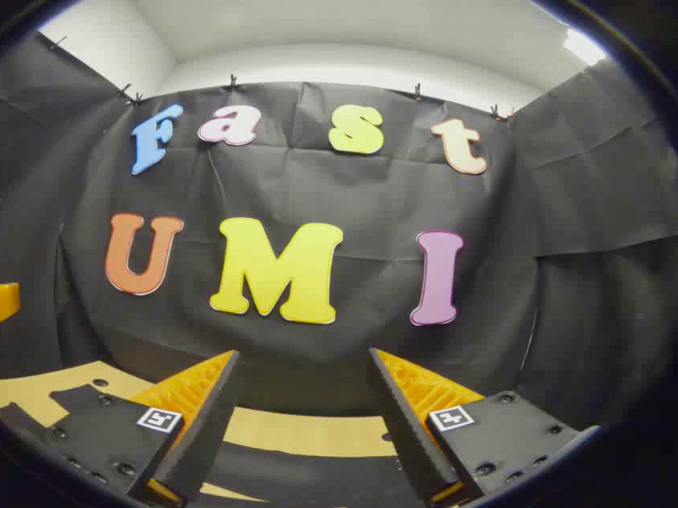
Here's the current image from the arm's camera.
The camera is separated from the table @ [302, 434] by 21 inches.
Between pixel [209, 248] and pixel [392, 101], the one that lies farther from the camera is pixel [392, 101].
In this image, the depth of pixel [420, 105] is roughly 38 inches.
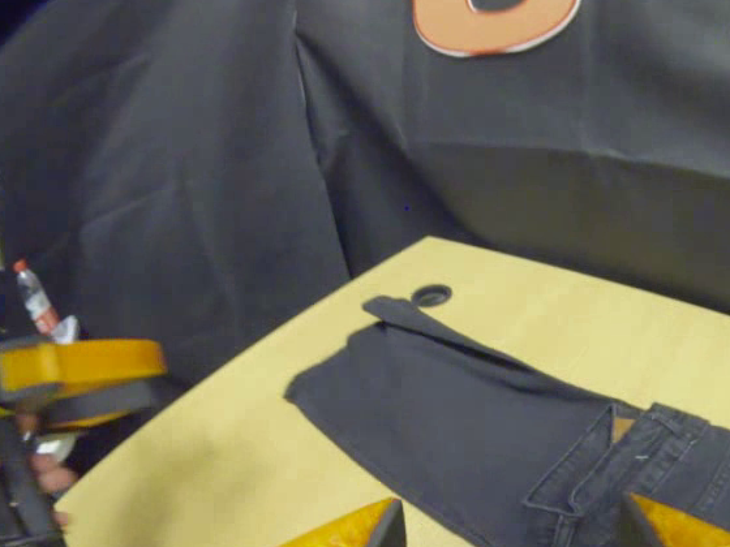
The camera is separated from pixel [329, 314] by 23 inches.
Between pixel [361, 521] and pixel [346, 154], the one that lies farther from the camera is pixel [346, 154].
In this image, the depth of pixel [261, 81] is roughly 26 inches.
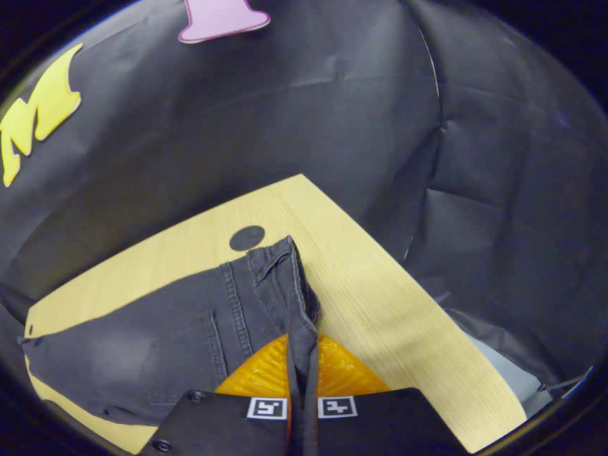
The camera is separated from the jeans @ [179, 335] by 7 inches.
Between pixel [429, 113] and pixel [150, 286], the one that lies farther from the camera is pixel [429, 113].
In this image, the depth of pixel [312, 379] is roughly 3 inches.
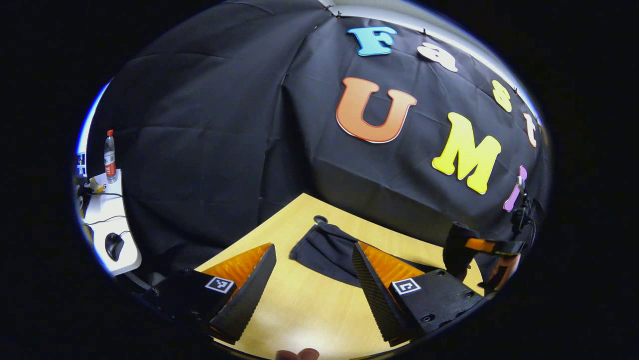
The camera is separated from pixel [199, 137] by 19 inches.
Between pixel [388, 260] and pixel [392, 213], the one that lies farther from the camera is pixel [392, 213].
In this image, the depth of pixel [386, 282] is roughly 3 inches.
